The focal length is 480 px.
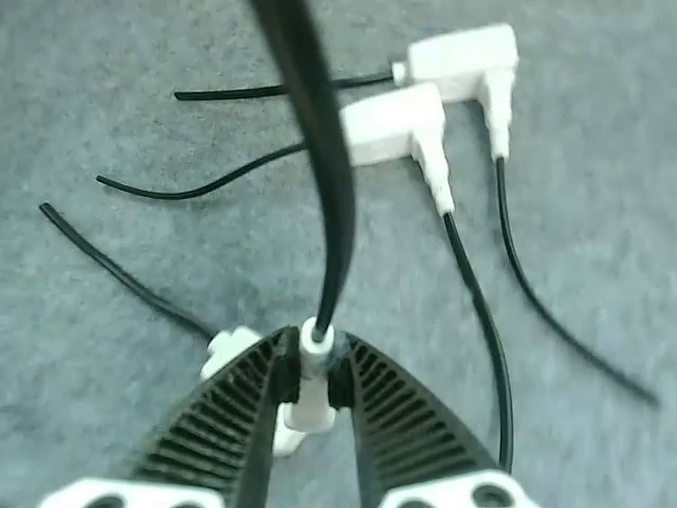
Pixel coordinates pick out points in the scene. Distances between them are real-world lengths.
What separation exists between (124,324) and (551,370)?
0.190 meters

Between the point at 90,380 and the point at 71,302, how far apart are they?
0.041 m

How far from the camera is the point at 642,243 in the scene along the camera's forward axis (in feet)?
0.660

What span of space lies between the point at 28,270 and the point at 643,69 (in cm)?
32.1

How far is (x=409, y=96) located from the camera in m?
0.212

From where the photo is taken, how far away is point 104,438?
20.9 centimetres

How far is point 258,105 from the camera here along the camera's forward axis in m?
0.258

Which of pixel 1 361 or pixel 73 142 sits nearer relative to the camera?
pixel 1 361

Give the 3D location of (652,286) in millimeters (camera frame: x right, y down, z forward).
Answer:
(122, 13, 194)

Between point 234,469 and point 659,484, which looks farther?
point 659,484

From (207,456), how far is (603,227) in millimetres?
188

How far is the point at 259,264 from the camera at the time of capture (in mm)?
225

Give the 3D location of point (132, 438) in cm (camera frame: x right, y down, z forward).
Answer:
(-9.4, 7.9, 20.7)

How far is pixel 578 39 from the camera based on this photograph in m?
0.242

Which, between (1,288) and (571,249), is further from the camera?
(1,288)

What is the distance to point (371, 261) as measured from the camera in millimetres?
217

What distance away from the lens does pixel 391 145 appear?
0.718 ft

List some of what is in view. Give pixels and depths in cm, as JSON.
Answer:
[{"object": "white two-prong plug", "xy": [302, 416], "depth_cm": 13.3}]
